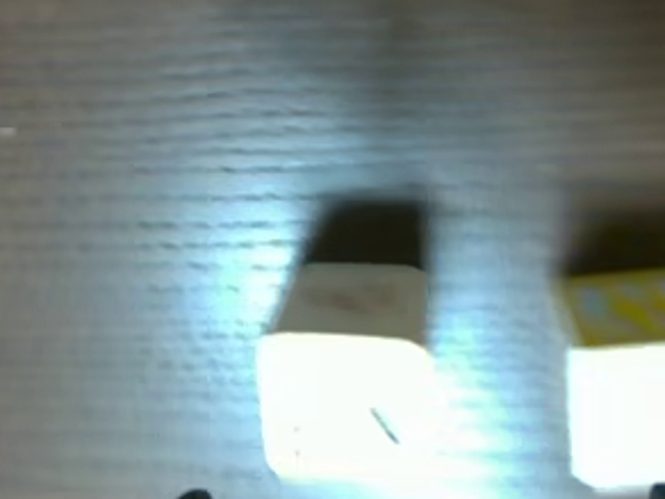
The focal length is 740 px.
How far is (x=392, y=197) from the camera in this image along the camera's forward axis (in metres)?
0.148

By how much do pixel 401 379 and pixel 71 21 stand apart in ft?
0.292

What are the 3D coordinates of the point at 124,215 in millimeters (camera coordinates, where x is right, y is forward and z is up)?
(-42, 157, 7)

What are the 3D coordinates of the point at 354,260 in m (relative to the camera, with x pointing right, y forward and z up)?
(0.005, 0.155, -0.002)

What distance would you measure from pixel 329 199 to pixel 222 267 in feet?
0.091

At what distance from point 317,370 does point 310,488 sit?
61 millimetres

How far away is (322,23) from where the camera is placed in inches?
5.39

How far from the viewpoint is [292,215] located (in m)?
0.152

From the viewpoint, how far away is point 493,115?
0.456 ft

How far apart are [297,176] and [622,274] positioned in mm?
69

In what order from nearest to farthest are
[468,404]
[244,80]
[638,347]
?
[638,347] → [244,80] → [468,404]

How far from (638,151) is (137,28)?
0.317 ft

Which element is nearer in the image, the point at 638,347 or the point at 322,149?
the point at 638,347

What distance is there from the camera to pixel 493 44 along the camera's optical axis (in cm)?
13.4

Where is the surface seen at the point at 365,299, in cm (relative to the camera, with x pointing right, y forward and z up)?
(0.7, 14.1, -1.0)

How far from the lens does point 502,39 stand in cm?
13.4

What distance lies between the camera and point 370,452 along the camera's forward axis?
0.137 m

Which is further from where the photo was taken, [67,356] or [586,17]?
[67,356]

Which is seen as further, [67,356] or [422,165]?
[67,356]

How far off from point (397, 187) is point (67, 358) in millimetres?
85

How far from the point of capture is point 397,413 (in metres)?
0.133

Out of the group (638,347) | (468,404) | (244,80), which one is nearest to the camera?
(638,347)

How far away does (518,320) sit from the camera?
0.508 feet
